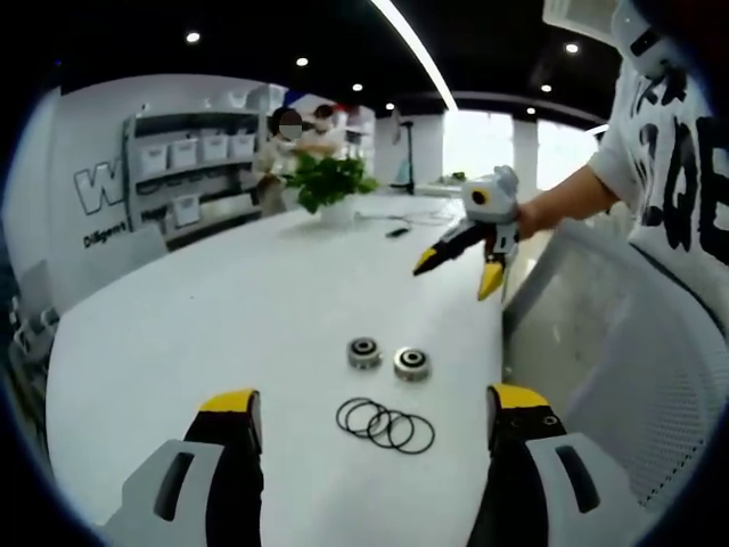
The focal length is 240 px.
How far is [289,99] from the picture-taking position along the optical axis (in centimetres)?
278.2

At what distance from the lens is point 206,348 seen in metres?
0.293

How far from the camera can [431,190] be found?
298.4cm

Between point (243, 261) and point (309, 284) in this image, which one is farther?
point (243, 261)

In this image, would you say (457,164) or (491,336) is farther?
(457,164)

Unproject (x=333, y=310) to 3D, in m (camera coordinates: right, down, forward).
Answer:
(-0.062, 0.049, 0.390)

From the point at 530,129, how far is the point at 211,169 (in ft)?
17.513

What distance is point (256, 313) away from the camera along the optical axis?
38.2cm

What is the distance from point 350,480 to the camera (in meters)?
0.148

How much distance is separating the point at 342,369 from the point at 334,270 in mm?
303

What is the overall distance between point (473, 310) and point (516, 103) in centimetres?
534.1

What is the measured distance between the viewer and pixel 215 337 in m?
0.317

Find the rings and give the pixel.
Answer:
[385,424]

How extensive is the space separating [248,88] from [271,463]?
329.3 centimetres

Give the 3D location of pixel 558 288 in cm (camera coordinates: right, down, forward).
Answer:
(26.3, 1.2, 26.5)

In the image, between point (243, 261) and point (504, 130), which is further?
point (504, 130)

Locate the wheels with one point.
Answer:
(412, 365)

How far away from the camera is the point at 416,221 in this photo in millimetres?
994

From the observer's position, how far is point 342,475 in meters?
0.151
